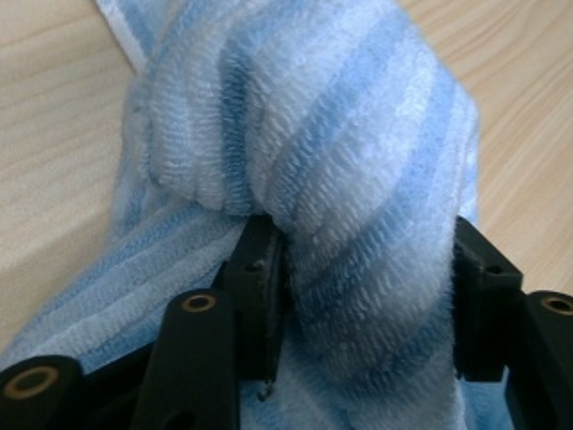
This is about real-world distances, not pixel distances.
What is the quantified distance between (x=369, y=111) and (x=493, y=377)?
6.0 cm

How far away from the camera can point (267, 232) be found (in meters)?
0.09

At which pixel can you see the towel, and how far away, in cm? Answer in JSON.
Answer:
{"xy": [362, 180], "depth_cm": 7.7}

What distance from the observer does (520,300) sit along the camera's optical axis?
0.07 meters

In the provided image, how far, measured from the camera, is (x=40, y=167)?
5.13 inches

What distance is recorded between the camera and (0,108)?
0.13 meters

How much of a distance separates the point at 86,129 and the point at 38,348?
77mm

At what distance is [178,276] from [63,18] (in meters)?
0.11

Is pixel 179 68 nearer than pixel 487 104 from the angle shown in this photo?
Yes

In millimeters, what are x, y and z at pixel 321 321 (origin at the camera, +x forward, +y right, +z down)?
(86, 8, 24)

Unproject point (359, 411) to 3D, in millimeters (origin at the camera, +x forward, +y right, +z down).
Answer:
(86, 16, 44)

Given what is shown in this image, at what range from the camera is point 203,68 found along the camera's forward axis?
0.09 metres

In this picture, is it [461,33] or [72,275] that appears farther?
[461,33]

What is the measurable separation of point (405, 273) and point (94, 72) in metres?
0.13

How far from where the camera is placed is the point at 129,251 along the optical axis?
0.10 metres

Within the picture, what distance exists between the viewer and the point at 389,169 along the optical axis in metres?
0.08

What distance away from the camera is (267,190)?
0.287 ft

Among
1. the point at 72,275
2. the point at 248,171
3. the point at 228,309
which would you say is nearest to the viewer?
the point at 228,309
